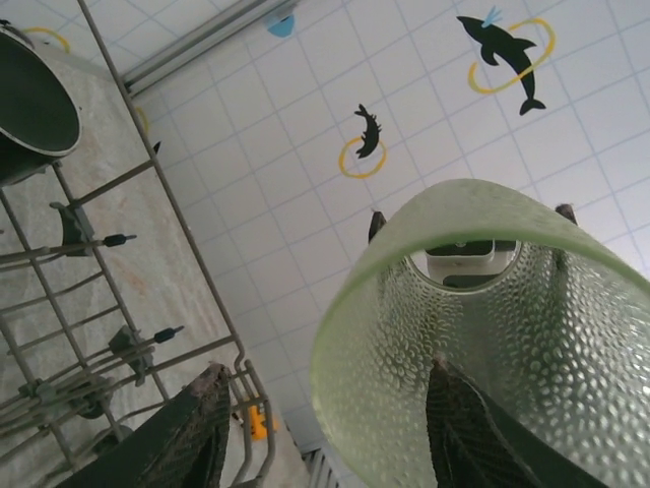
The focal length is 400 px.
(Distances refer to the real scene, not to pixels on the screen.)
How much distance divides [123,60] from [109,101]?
0.364ft

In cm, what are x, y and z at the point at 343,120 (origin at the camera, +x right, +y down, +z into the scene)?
(3.3, -20.5, 65.2)

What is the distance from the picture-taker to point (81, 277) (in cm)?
39.4

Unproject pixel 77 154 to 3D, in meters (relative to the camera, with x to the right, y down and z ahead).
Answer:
(-0.289, -0.108, 0.463)

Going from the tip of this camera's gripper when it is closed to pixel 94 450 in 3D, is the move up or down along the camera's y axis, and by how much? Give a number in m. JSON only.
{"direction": "down", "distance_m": 0.133}

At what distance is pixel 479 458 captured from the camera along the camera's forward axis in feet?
0.232

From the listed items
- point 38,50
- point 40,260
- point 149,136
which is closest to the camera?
point 40,260

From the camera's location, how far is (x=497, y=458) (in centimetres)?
6.4

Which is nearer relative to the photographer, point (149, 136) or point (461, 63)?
point (461, 63)

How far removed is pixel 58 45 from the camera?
53.8 centimetres

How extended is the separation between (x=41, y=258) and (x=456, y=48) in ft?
2.012

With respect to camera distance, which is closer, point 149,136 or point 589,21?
point 589,21

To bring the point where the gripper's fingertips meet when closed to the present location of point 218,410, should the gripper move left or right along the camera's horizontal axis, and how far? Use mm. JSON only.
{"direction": "left", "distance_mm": 26}

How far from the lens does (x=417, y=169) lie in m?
0.642

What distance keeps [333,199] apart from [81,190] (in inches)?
14.44

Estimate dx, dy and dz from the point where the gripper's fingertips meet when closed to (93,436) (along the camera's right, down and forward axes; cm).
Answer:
(-19.4, 12.7, 23.5)

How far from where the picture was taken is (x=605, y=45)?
1.889 feet

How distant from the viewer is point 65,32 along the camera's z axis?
20.69 inches

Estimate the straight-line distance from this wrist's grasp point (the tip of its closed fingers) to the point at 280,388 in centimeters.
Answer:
66.7

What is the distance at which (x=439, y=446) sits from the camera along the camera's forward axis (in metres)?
0.093

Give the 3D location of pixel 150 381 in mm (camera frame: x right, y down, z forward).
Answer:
(-184, 144, 420)

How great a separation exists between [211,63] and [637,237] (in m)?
0.737

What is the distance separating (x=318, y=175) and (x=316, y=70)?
169 millimetres

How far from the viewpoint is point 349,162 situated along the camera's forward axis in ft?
2.160

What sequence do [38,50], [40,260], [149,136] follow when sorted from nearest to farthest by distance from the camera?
1. [40,260]
2. [38,50]
3. [149,136]

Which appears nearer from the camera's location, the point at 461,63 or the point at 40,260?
the point at 40,260

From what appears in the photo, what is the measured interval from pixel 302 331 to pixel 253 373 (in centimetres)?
39.9
